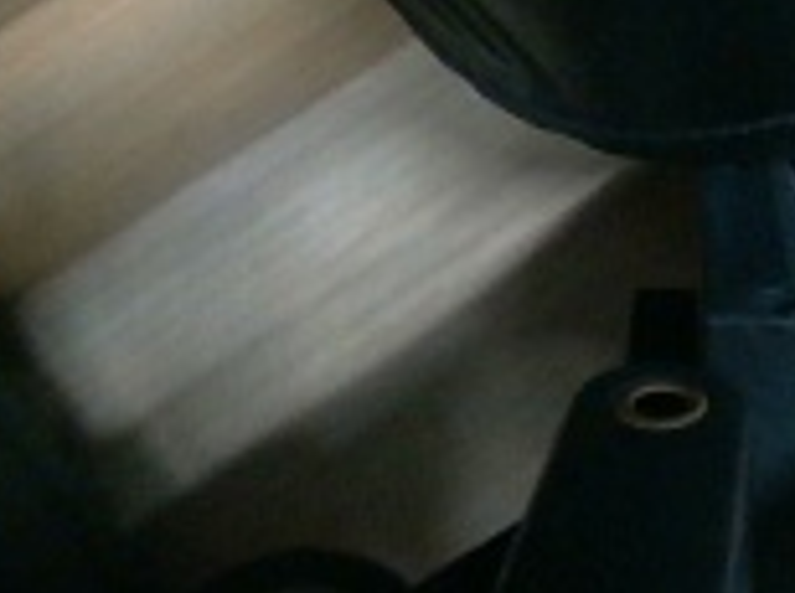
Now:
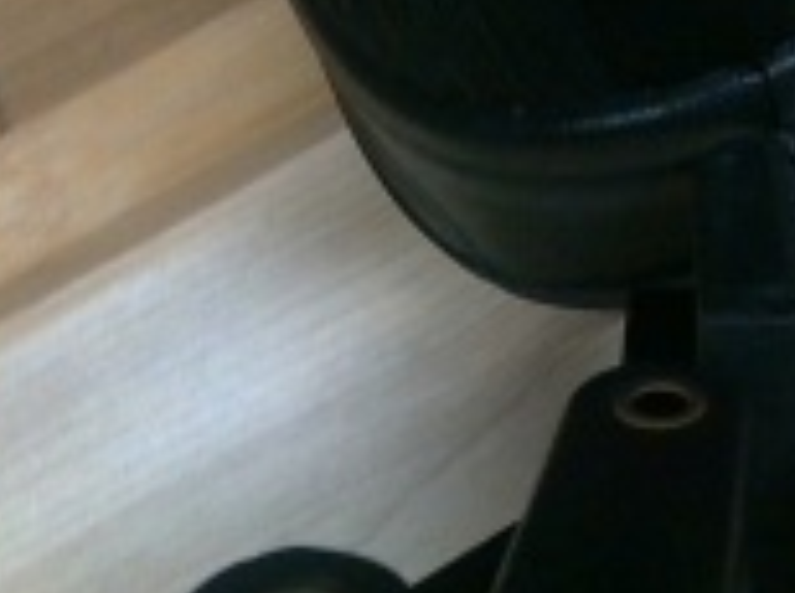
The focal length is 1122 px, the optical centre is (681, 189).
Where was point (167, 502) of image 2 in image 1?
out of view
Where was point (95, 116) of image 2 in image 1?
out of view
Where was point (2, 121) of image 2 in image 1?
out of view
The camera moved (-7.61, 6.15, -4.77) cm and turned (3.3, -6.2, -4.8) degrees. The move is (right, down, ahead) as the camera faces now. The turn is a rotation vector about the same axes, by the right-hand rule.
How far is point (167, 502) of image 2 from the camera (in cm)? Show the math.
Match in image 1: out of view, so can't triangulate
Depth ≈ 15.1 cm
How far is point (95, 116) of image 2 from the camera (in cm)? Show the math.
Match in image 1: out of view, so can't triangulate
Depth ≈ 15.6 cm
